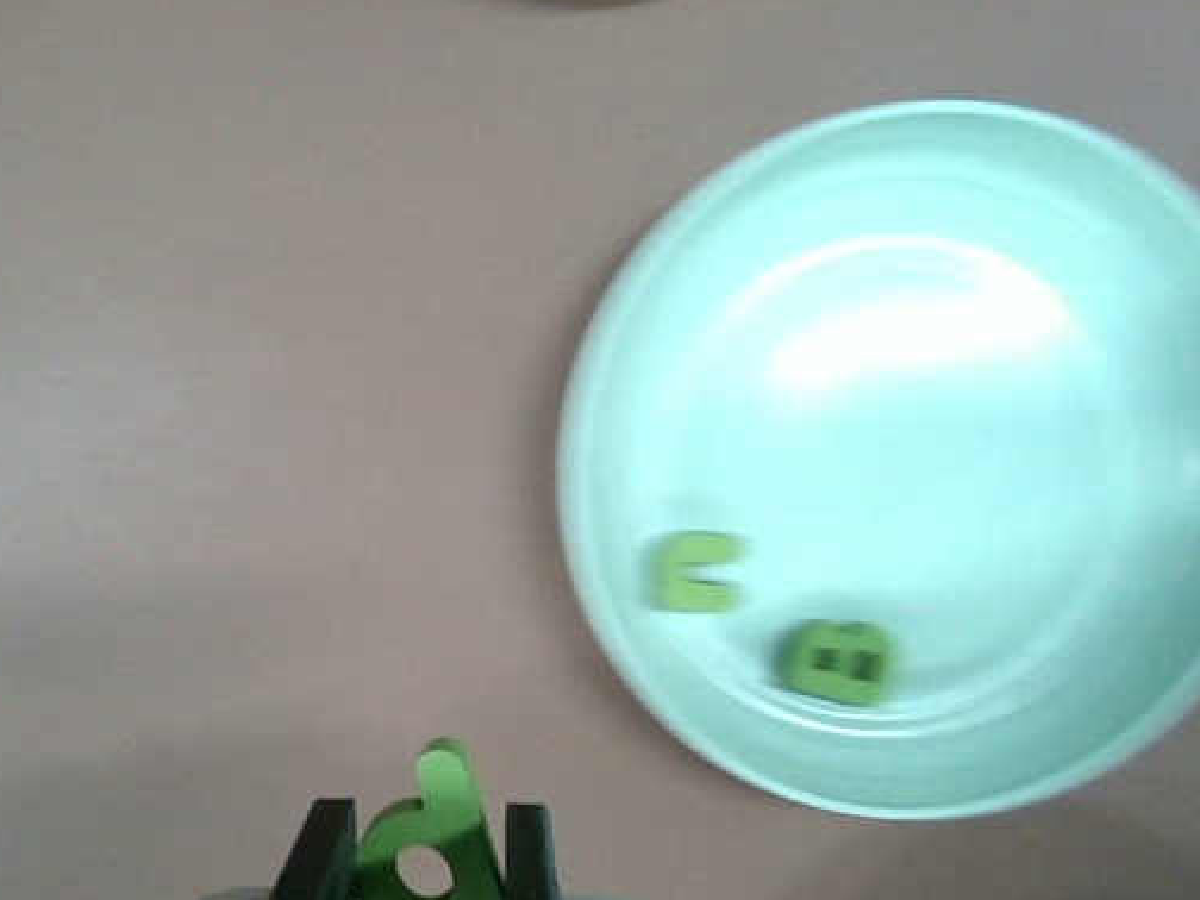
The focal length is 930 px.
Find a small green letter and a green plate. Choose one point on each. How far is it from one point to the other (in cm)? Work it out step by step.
Small green letter: pixel (829, 660), depth ≈ 27.8 cm
Green plate: pixel (898, 439), depth ≈ 27.6 cm
Offset across the image ≈ 7.0 cm
Depth offset = 27.8 - 27.6 = 0.2 cm
Distance = √(offset across the image² + depth offset²) = √(7.0² + 0.2²) = 7.0 cm
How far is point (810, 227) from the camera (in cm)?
26.5
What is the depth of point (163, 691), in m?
0.294
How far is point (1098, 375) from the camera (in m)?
0.270
